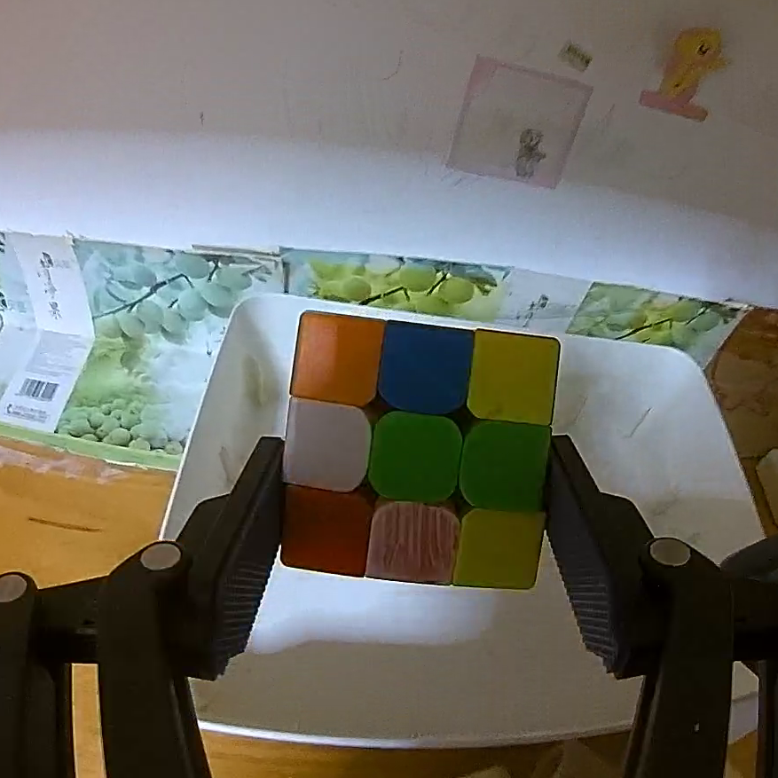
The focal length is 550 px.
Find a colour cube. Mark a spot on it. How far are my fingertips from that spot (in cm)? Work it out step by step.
Where the fingertips would meet: at (408, 450), depth ≈ 13.1 cm
Colour cube: at (416, 429), depth ≈ 10.7 cm
Ahead = object depth − fingertip depth = 10.7 − 13.1 = -2.4 cm
Right of the fingertips ≈ 0.2 cm
Down from the fingertips ≈ -1.1 cm
Distance = √(ahead² + right² + down²) = √((-2.4)² + 0.2² + (-1.1)²) = 2.6 cm
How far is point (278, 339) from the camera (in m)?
0.34
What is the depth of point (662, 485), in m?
0.35
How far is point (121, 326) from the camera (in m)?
0.37
